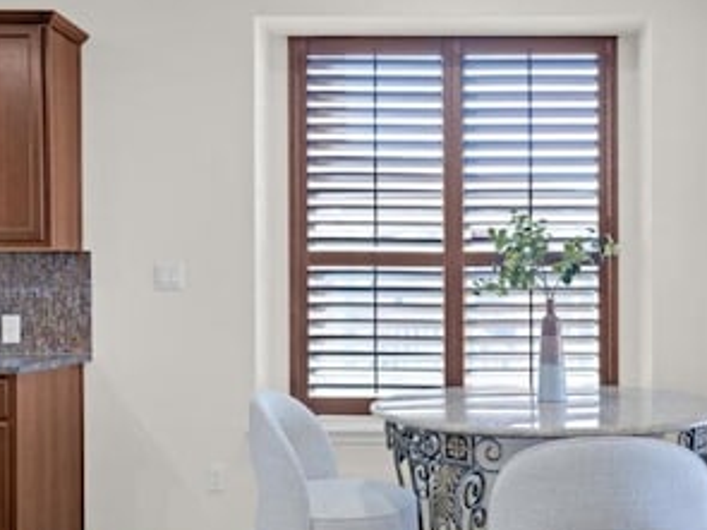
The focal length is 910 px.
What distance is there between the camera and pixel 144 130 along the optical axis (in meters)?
4.23

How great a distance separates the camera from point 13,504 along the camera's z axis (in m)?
3.61

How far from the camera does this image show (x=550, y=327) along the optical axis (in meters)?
3.21

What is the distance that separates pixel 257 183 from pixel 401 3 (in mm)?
1035

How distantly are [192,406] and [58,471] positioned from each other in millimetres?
606

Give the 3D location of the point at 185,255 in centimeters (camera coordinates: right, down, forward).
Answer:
(-74, -4, 419)

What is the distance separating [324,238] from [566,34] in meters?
1.50

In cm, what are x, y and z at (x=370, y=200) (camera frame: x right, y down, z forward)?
(9, -30, 434)

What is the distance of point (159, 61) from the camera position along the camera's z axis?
13.9 feet

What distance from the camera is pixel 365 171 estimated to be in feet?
14.3

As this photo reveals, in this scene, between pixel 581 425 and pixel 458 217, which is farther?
pixel 458 217

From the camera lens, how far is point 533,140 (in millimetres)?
4268

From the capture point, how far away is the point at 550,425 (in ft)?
8.63

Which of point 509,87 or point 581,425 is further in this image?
point 509,87

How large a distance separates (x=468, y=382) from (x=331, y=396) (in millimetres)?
654

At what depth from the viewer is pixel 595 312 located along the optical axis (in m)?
4.23

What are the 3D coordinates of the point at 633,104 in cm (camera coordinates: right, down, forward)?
(133, -76, 422)

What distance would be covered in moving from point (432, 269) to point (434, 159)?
0.52 metres

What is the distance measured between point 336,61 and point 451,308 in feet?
4.25

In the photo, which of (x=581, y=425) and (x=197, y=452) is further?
(x=197, y=452)

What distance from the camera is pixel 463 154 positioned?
4296 mm
